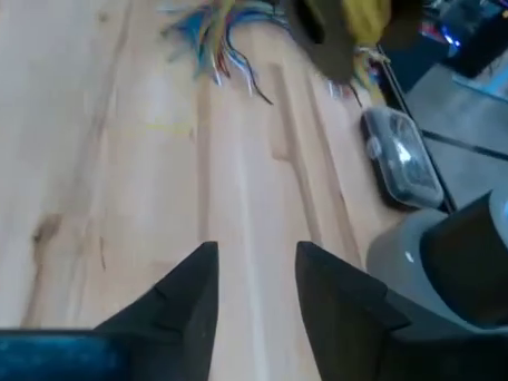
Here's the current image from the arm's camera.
Question: The black round spool @ (491,293) — depth, in cm?
Answer: Roughly 27.5 centimetres from the viewpoint.

Question: hmm, the black round spool @ (491,293)... left of my hand or right?
Answer: Right, that's it.

Question: Per the end effector's camera, does it need to go up or down to point at the black round spool @ (491,293)?
Answer: Nudge it down.

